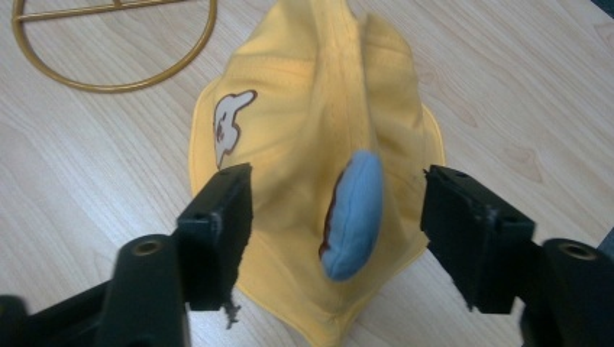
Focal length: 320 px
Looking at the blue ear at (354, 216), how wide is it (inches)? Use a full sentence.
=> The span of the blue ear at (354, 216) from edge to edge is 0.6 in.
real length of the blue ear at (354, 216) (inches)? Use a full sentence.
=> Judging from the image, the blue ear at (354, 216) is about 1.5 in long.
